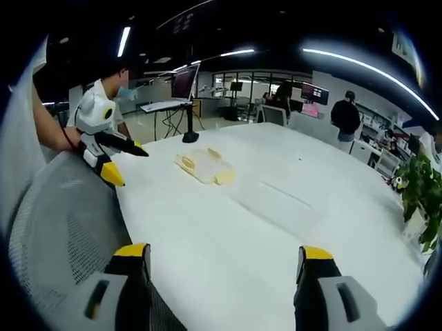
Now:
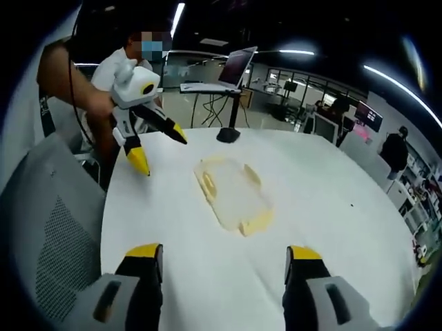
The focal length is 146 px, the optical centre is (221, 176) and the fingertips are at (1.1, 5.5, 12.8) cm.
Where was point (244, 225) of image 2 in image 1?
[217, 178]
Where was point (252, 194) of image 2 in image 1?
[217, 164]
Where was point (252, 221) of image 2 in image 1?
[221, 174]
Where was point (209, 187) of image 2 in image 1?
[188, 164]
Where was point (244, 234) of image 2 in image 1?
[218, 184]
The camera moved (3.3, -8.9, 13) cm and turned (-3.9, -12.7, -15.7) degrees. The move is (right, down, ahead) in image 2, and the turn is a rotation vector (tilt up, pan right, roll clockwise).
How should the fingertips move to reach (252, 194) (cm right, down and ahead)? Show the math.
In image 1: (217, 164)
Lens distortion: small
Corrected for the turn = (217, 164) rotated by (3.9, 12.7, 15.7) degrees = (254, 157)
Shift in y = 157 - 194 = -37 px
Pixels from centre = 157 - 176 = -19 px
Depth = (focal length * move down - pixels from centre * move ahead) / shift = (146 * (-8.9) - (-19) * 13) / (-37) = (-1299.4 - (-247)) / (-37) = -1052.4 / (-37) = 28.4 cm
Right of the camera = (x - centre x) * depth / focal length = (252 - 221) * 28.4 / 146 = 6.0 cm
Down from the camera = (y - centre y) * depth / focal length = (194 - 176) * 28.4 / 146 = 3.5 cm
From the fingertips = (right, down, depth) - fingertips = (6.0, 3.5, 28.4) - (1.1, 5.5, 12.8) = (4.9, -2.0, 15.6) cm
Is that point where the fingertips would close? no
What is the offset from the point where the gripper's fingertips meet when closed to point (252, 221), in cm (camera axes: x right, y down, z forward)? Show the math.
In image 1: (221, 174)
Lens distortion: too large to triangulate
Estimated depth ~ 22.7 cm
Right of the camera ~ 5.0 cm
Down from the camera ~ 7.5 cm
From the fingertips = (right, down, depth) - fingertips = (5.0, 7.5, 22.7) - (1.1, 5.5, 12.8) = (3.9, 2.0, 9.9) cm
Is that point where the fingertips would close? no
